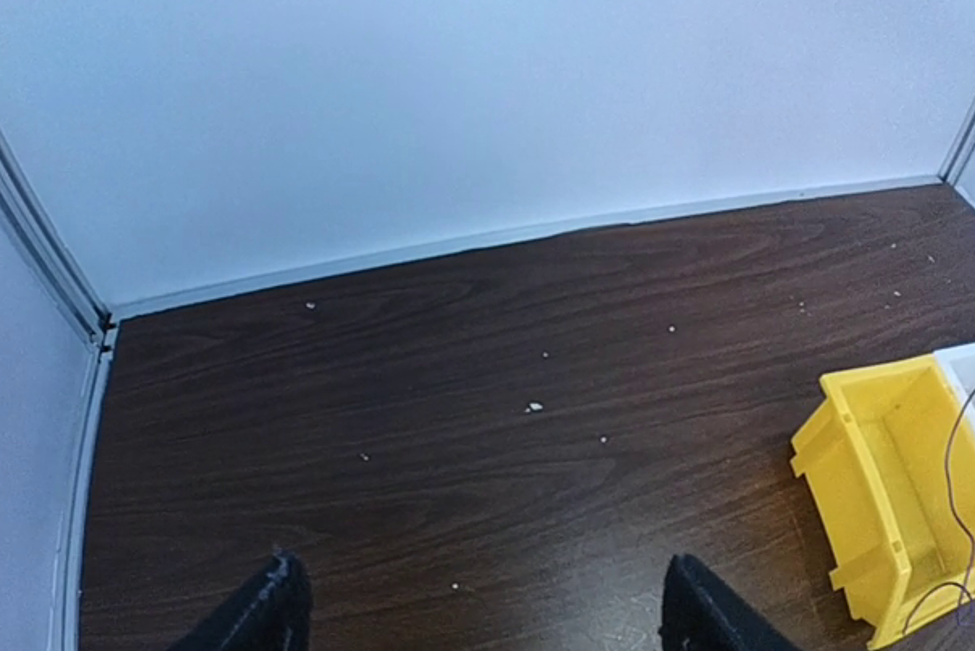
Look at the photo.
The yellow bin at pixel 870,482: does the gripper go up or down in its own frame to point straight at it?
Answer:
Move the gripper down.
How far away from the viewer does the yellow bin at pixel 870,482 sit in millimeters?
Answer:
I'd say 253 mm.
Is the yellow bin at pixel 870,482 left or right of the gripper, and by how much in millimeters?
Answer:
Estimate: 229 mm right.
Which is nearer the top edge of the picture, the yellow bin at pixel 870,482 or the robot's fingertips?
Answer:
The yellow bin at pixel 870,482 is closer to the top edge than the robot's fingertips.
